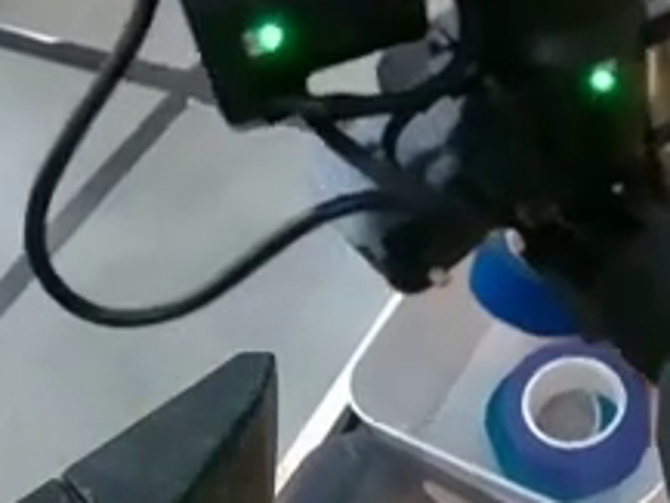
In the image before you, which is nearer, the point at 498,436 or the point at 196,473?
the point at 196,473

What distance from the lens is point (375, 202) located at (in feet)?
0.994

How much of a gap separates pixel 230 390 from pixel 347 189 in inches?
8.86

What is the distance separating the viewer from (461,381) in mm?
501

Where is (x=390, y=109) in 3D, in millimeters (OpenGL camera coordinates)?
(17, 42, -298)

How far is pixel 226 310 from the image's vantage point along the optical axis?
183.9 cm

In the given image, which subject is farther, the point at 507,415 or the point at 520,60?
the point at 507,415

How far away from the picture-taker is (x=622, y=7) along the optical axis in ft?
0.907

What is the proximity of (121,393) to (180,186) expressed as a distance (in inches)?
20.28

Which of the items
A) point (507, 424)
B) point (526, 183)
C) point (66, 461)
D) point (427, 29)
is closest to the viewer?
point (427, 29)

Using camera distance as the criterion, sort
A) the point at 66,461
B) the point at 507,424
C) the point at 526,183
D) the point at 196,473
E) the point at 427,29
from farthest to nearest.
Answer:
the point at 66,461 > the point at 507,424 > the point at 526,183 > the point at 427,29 > the point at 196,473

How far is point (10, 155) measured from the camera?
7.849ft

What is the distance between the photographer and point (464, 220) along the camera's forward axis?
305mm

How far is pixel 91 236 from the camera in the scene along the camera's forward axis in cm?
210.6

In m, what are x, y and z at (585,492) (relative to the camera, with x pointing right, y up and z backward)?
(0.108, -0.103, -0.424)

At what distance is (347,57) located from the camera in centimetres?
27.1

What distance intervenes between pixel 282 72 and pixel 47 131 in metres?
2.257

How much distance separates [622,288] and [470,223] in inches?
1.95

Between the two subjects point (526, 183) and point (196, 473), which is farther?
point (526, 183)

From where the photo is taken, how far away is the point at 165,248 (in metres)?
2.006

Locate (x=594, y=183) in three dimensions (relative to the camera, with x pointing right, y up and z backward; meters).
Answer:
(0.081, 0.021, -0.310)

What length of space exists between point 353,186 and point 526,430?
6.56 inches

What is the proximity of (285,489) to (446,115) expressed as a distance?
0.601 ft
